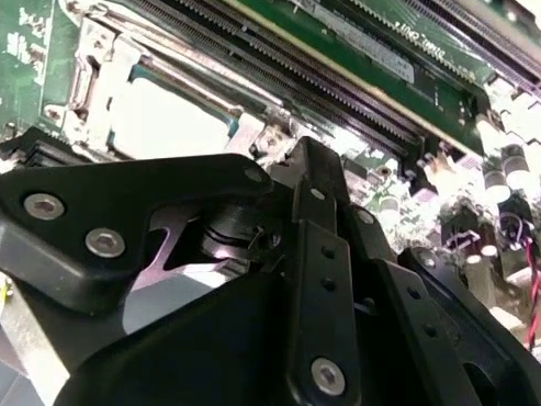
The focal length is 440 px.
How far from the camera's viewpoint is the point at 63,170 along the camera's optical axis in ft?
0.277

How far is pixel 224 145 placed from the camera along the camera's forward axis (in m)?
0.170

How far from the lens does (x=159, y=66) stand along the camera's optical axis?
0.497 ft

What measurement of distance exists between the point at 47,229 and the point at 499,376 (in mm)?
97

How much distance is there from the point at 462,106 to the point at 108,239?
106mm

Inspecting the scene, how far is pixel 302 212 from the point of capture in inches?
4.26

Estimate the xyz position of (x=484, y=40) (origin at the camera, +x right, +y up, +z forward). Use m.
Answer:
(0.058, 0.044, 0.115)

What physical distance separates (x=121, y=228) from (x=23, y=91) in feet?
0.455

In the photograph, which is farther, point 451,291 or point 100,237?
point 451,291

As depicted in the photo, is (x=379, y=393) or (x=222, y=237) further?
(x=222, y=237)

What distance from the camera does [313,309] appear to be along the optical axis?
0.076 m

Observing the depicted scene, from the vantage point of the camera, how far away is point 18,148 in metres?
0.190

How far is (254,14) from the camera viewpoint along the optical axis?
0.100 meters

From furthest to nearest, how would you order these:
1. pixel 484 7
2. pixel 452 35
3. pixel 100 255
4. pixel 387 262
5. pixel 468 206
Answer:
pixel 468 206 → pixel 452 35 → pixel 387 262 → pixel 100 255 → pixel 484 7

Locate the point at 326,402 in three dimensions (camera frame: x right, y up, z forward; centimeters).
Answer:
(0.8, -2.8, 6.1)

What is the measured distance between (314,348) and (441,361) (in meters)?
0.026

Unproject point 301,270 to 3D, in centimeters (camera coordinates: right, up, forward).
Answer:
(0.6, -1.3, 8.4)

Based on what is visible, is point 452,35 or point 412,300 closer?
point 412,300

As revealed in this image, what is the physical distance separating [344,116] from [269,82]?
0.094 feet

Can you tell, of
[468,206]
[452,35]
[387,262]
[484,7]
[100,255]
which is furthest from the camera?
[468,206]

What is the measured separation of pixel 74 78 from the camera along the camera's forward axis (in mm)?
163

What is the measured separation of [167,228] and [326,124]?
0.268 ft

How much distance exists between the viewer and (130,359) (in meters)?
0.061
